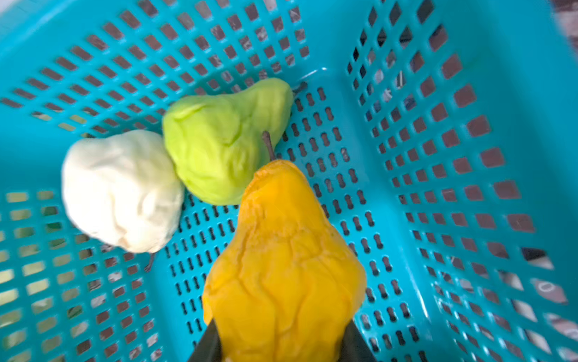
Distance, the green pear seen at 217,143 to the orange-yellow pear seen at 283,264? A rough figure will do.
7 centimetres
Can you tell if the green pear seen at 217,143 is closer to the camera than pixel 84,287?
yes
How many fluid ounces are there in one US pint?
16 fluid ounces
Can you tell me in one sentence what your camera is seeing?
A blue-green plastic basket with slotted sides holds a few wrinkled imitation fruits or vegetables, with a gripper at the bottom edge of the view.
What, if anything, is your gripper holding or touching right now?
An orange-yellow, pear-shaped item
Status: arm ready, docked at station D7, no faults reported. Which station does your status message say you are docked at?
The status message says I am docked at station D7.
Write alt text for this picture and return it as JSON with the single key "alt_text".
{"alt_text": "Wrinkled white, green and orange-yellow toy produce in a perforated turquoise basket"}
